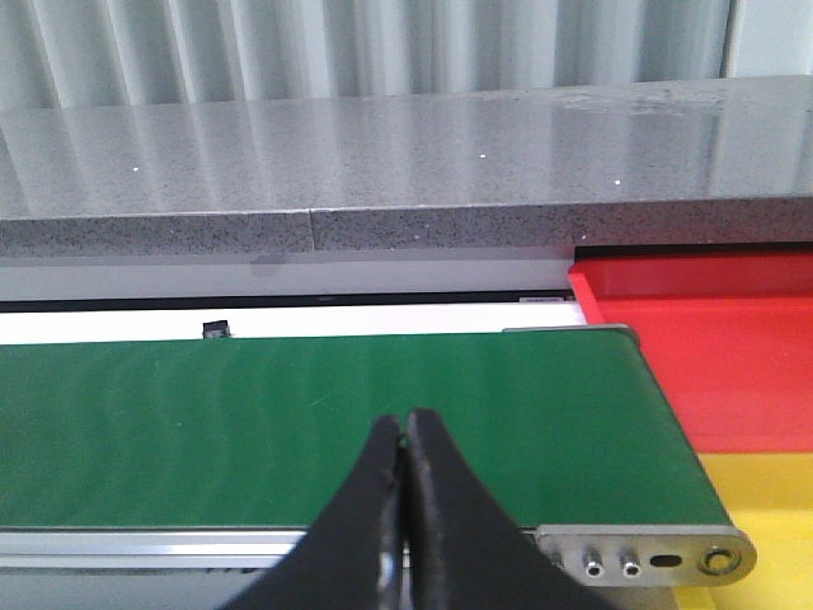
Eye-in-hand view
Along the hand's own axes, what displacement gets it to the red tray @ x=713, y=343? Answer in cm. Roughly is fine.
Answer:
Right by 23 centimeters, down by 13 centimeters, forward by 33 centimeters
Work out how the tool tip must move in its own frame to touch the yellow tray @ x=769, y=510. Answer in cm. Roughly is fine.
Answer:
Right by 19 centimeters, down by 15 centimeters, forward by 17 centimeters
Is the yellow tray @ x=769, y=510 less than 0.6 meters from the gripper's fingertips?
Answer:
Yes
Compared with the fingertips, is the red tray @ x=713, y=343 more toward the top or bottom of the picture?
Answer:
Top
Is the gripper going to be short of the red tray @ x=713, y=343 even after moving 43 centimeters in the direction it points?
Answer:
No
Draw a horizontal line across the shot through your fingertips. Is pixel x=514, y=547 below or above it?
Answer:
Below
